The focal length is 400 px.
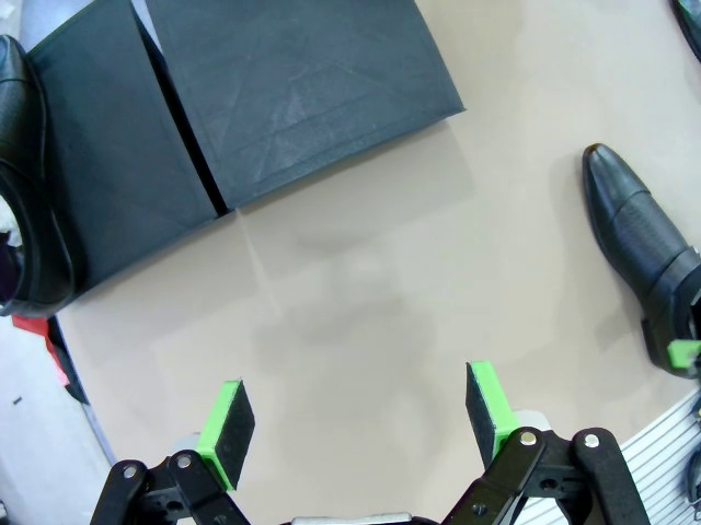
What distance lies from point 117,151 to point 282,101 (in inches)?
5.72

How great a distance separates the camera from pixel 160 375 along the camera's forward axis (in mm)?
368

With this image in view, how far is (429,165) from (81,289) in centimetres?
34.4

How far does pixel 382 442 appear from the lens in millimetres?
365

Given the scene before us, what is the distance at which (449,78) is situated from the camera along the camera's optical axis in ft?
0.980

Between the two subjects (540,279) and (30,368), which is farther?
(30,368)

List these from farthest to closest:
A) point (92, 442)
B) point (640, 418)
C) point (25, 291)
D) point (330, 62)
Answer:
point (92, 442) > point (640, 418) > point (330, 62) > point (25, 291)

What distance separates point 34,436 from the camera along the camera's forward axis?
51.05 inches

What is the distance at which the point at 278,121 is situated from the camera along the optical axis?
0.297m

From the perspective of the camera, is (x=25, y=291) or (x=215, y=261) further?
(x=215, y=261)

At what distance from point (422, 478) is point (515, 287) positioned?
215 mm

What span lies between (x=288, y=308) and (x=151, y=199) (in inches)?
6.26

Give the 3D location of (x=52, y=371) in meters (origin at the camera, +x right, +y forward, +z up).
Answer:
(-1.267, 1.300, -0.432)

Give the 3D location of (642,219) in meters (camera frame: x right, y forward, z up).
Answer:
(0.284, 0.315, 0.049)

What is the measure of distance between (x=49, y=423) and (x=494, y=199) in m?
1.901

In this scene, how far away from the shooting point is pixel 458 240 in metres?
0.367

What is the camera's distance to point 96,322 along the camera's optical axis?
370mm

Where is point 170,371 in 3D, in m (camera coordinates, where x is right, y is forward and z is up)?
(-0.186, 0.368, -0.104)

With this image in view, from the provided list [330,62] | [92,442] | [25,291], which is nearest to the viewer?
[25,291]

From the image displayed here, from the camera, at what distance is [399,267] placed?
1.205ft

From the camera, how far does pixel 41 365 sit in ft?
4.269

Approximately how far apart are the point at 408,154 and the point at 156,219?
0.775ft

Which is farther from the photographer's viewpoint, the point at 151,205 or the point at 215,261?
the point at 215,261
